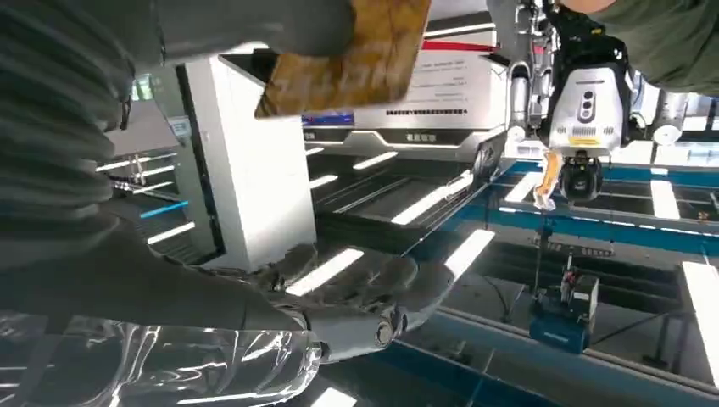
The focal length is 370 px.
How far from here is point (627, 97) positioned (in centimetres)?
160.7

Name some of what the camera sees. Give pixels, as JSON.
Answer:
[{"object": "card", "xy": [343, 58]}]

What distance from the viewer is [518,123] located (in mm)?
1975

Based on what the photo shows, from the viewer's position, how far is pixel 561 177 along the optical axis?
1.93 metres
